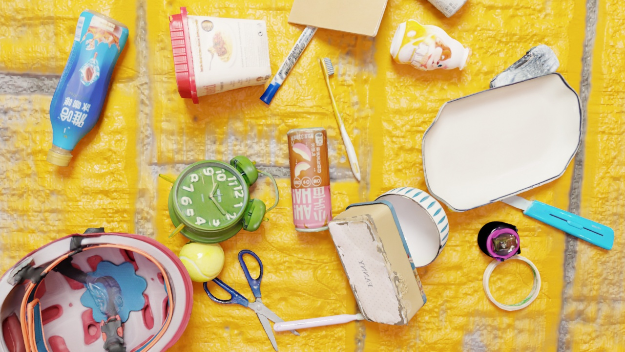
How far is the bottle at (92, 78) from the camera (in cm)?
63.2
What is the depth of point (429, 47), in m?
0.607
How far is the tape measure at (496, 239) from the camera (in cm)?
67.3
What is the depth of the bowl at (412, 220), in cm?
64.4
